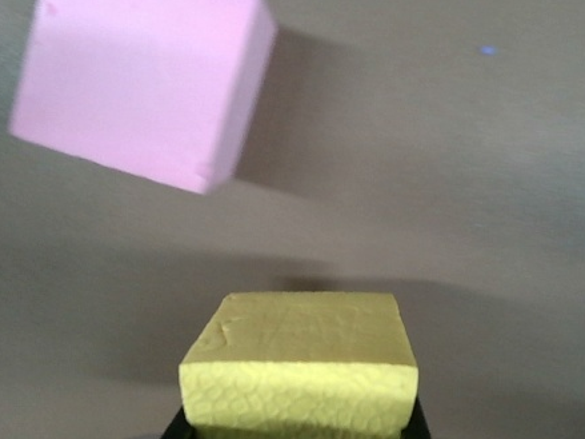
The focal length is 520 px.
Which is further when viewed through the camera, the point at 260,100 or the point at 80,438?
the point at 80,438

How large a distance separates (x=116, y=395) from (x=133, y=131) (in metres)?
0.137

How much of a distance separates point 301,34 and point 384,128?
51 millimetres

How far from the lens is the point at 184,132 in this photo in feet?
0.528

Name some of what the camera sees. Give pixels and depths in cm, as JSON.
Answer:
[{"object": "yellow block", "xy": [300, 367], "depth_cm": 12.2}, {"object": "loose pink block", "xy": [140, 74], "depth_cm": 15.9}]

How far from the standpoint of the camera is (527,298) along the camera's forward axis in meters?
0.224

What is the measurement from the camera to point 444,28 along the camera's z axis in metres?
0.208

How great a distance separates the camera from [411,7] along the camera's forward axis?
207mm

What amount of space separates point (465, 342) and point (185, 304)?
0.127m

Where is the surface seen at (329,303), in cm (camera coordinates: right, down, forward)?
(1.2, 2.8, 17.0)

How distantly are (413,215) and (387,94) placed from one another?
0.053 meters

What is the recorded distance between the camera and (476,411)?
0.234 metres

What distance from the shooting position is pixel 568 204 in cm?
21.7

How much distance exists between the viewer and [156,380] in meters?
0.239

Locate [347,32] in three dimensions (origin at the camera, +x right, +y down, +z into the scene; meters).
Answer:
(0.022, -0.076, 0.210)

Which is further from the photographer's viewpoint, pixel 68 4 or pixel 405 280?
pixel 405 280

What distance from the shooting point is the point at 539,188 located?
0.709ft
